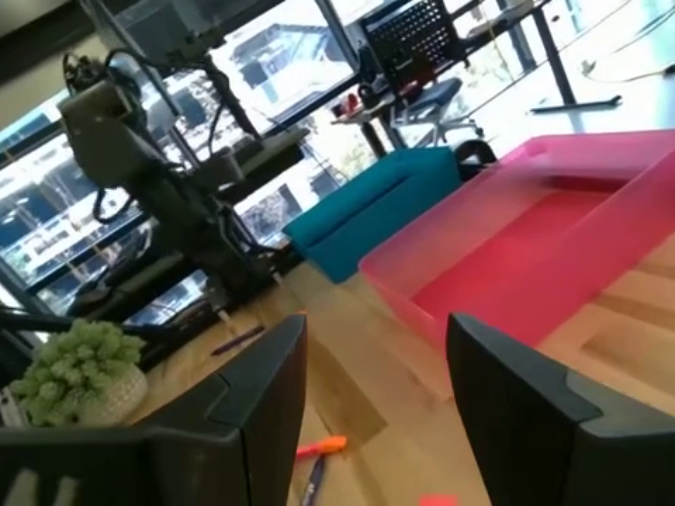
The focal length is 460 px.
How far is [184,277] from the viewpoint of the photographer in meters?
1.103

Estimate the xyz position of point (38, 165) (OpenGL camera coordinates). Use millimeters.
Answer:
(-2155, 633, -3270)

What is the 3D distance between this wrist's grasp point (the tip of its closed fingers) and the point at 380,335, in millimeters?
370

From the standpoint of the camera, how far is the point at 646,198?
34.4cm

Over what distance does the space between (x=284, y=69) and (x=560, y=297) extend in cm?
364.2

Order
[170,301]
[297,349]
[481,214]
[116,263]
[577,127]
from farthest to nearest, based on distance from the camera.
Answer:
[577,127]
[116,263]
[170,301]
[481,214]
[297,349]

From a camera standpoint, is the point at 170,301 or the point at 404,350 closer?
the point at 404,350

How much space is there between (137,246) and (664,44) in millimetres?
3767

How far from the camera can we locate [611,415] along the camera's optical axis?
0.199ft

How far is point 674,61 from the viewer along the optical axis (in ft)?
9.506

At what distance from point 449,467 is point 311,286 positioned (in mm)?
407

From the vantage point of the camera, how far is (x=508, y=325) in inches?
13.01

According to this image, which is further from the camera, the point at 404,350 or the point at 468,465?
the point at 404,350

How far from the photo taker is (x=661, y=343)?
0.290 m

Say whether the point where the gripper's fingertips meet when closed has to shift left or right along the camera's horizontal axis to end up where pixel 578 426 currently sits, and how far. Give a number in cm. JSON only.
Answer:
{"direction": "right", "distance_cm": 2.0}

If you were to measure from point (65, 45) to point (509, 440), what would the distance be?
3.909 m

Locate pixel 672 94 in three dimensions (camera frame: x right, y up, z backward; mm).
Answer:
(1951, 920, -2612)

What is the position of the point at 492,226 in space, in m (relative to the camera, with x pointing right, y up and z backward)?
(0.177, 0.030, -0.517)

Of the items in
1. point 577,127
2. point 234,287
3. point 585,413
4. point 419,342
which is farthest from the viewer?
point 577,127

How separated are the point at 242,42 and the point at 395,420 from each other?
12.158ft

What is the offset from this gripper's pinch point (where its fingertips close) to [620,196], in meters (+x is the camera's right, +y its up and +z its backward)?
(0.199, 0.061, -0.225)

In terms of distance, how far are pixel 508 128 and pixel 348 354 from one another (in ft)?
11.741

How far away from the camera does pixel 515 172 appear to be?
0.515 metres

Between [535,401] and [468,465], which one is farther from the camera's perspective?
[468,465]

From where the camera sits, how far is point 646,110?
2631 millimetres

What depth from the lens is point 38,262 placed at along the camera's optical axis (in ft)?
11.266

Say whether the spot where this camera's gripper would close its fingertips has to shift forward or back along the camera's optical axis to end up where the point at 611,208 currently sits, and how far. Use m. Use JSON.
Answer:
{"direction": "forward", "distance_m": 0.224}
